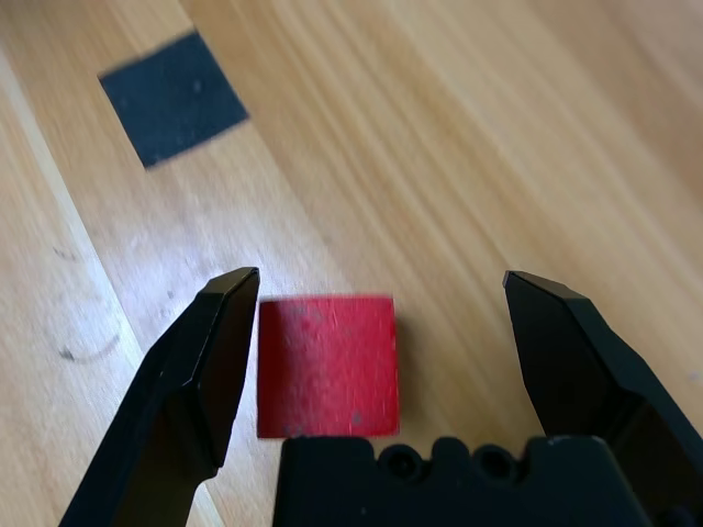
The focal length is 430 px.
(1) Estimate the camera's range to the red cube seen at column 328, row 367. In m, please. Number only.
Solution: 0.119
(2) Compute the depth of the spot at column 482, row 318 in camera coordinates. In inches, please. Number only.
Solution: 6.3
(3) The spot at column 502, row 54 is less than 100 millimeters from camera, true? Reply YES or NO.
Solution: NO
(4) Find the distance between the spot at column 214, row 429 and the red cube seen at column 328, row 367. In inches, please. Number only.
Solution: 1.6
